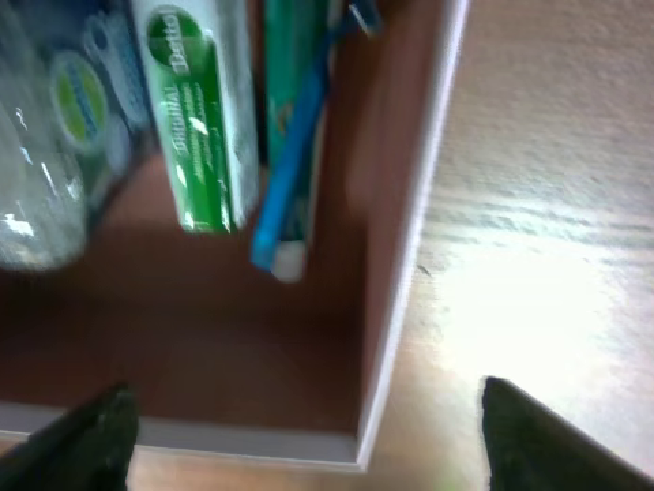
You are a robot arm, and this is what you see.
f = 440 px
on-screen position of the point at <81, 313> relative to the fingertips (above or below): Above.
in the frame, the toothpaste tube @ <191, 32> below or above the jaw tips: Above.
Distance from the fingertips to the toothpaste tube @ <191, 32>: 10.2 centimeters.
